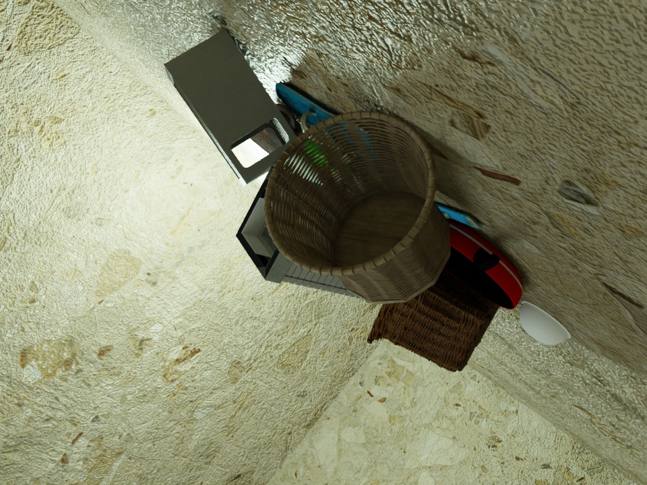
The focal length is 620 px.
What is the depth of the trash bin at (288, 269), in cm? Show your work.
Opposite edges: (265, 177), (356, 297)
Physical size ≈ 26.4 cm
Apparent size = √((356 − 265)² + (297 − 177)²) = 151 px
Depth = focal length × physical size ÷ apparent size = 620 × 26.4 ÷ 151 = 108.4 cm
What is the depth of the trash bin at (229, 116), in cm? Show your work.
Opposite edges: (191, 47), (270, 168)
Physical size ≈ 24.9 cm
Apparent size = √((270 − 191)² + (168 − 47)²) = 145 px
Depth = focal length × physical size ÷ apparent size = 620 × 24.9 ÷ 145 = 106.5 cm
